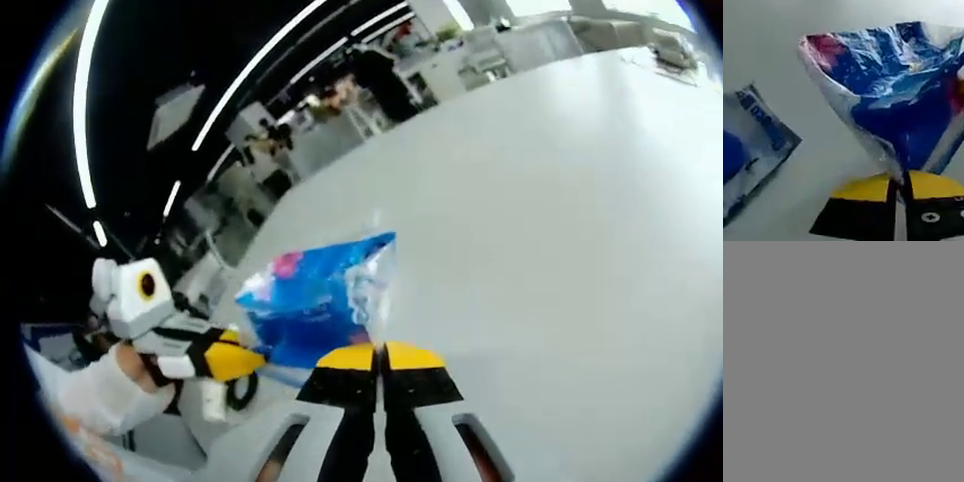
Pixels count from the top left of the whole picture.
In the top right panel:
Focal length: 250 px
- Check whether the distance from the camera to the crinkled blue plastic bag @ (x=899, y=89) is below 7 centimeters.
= nope
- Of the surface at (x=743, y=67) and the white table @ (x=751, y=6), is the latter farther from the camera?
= yep
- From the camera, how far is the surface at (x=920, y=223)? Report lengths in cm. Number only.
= 7.0
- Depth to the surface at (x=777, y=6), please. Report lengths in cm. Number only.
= 42.4
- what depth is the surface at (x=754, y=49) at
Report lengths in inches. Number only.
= 13.6
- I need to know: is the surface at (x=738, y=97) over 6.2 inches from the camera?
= yep
